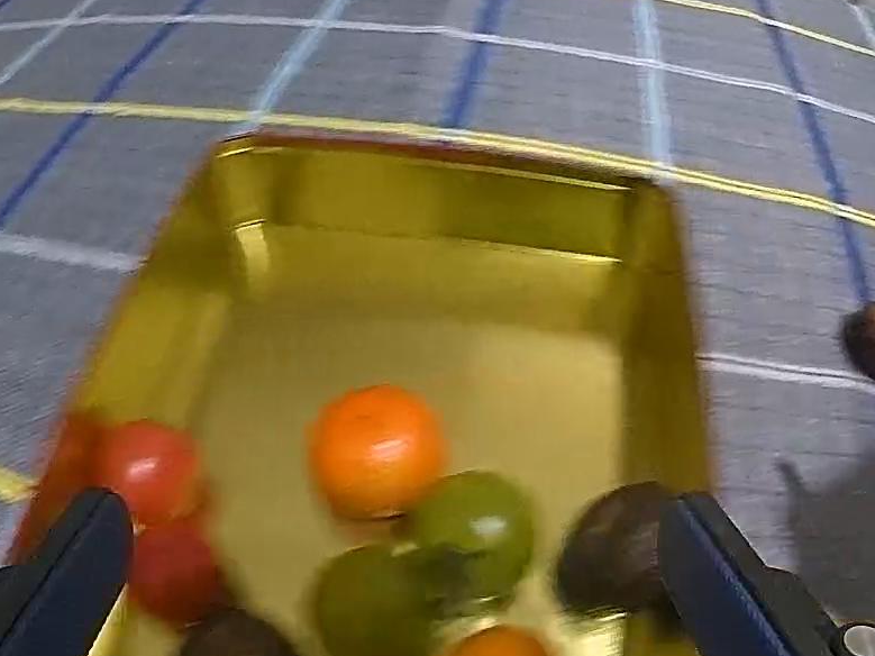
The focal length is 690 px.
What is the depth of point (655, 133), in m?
0.335
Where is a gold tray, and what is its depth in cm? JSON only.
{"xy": [523, 293], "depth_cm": 26.5}
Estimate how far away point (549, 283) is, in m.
0.269
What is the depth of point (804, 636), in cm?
6.7
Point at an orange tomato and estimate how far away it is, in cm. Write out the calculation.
Position in the image: (374, 440)
Edge pixels: (311, 465), (444, 440)
Apparent span = sqrt((444 - 311)^2 + (465 - 440)^2) = 135 px
True span: about 3.9 cm
Distance = focal length * true span / apparent span = 690 * 3.9 / 135 = 19.9 cm
